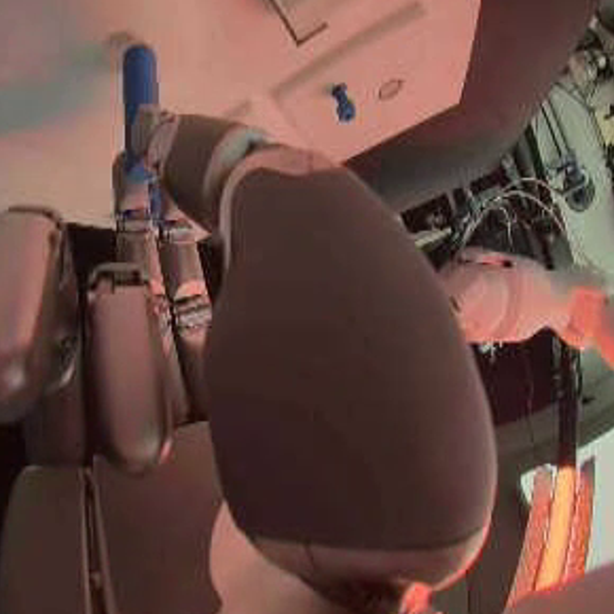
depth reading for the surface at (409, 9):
5.4 inches
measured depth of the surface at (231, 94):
6.2 inches
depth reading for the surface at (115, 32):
3.3 inches
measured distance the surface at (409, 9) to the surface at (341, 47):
2.0 inches
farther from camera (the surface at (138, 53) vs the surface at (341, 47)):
The surface at (341, 47)
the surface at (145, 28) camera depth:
3.5 inches
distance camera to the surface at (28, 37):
2.3 inches
